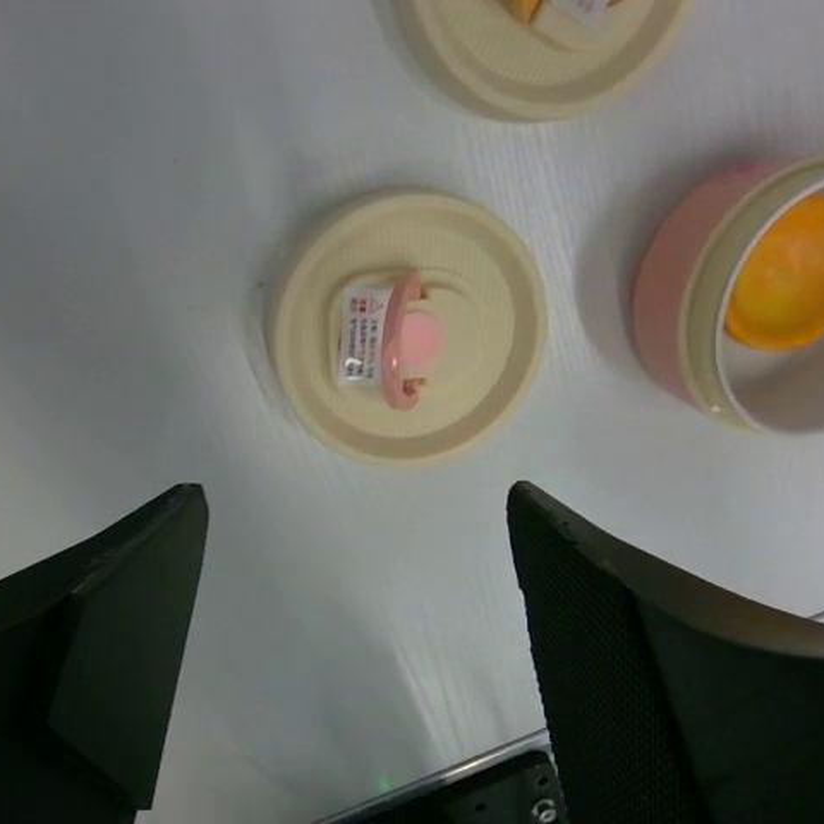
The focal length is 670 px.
- Using pixel coordinates with the origin at the top-left corner, does the ball at pixel (x=799, y=275) have a larger x value than the pink-centred lid at pixel (x=476, y=369)?
= yes
- Suppose the picture is spun 180°: on which side of the ball at pixel (x=799, y=275) does the pink-centred lid at pixel (x=476, y=369) land, right or left?
= right
